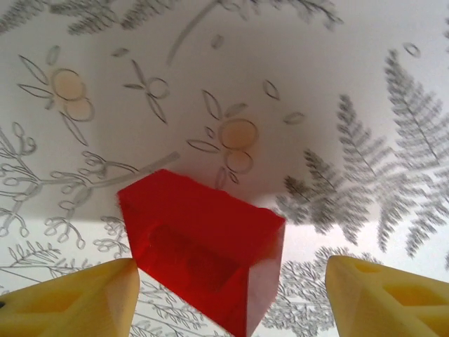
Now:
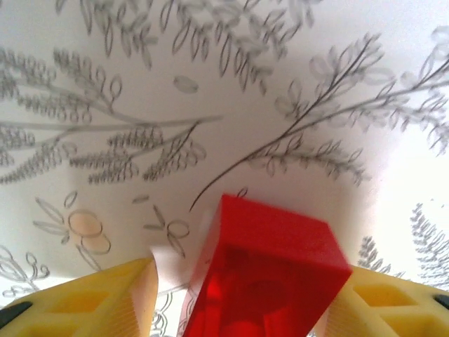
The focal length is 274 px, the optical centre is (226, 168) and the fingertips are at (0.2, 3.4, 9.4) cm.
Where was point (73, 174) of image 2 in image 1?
[54, 23]
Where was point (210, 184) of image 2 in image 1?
[188, 31]
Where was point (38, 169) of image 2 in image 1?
[22, 17]
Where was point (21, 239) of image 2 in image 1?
[7, 106]
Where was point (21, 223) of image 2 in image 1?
[6, 85]
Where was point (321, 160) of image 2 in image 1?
out of view
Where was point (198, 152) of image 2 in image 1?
out of view
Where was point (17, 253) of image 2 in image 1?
[4, 122]
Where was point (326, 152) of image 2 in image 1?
out of view
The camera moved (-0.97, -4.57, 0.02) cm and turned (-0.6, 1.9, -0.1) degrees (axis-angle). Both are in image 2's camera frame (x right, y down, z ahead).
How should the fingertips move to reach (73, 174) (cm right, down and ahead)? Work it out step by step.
Same point in image 1: (54, 23)
Lens distortion: small
Corrected for the turn = (54, 23) rotated by (0.6, -1.9, 0.1) degrees = (40, 16)
Disparity in y = 16 - 174 = -158 px
Pixels from centre = 16 - 168 = -152 px
Depth = (focal length * move down - pixels from centre * move ahead) / disparity = (274 * (-4.57) - (-152) * 0.02) / (-158) = (-1252.18 - (-3.04)) / (-158) = -1249.14 / (-158) = 7.9 cm
Right of the camera = (x - centre x) * depth / focal length = (73 - 226) * 7.9 / 274 = -4.4 cm
Down from the camera = (y - centre y) * depth / focal length = (174 - 168) * 7.9 / 274 = 0.2 cm
From the fingertips = (right, down, depth) - fingertips = (-4.4, 0.2, 7.9) - (0.2, 3.4, 9.4) = (-4.6, -3.2, -1.5) cm
Would closing now pinch that exact spot? no
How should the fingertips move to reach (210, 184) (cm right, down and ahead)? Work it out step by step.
Same point in image 1: (188, 31)
Lens distortion: small
Corrected for the turn = (188, 31) rotated by (0.6, -1.9, 0.1) degrees = (179, 27)
Disparity in y = 27 - 184 = -157 px
Pixels from centre = 27 - 168 = -141 px
Depth = (focal length * move down - pixels from centre * move ahead) / disparity = (274 * (-4.57) - (-141) * 0.02) / (-157) = (-1252.18 - (-2.82)) / (-157) = -1249.36 / (-157) = 8.0 cm
Right of the camera = (x - centre x) * depth / focal length = (210 - 226) * 8.0 / 274 = -0.5 cm
Down from the camera = (y - centre y) * depth / focal length = (184 - 168) * 8.0 / 274 = 0.5 cm
From the fingertips = (right, down, depth) - fingertips = (-0.5, 0.5, 8.0) - (0.2, 3.4, 9.4) = (-0.7, -2.9, -1.4) cm
Would closing now pinch that exact spot? no
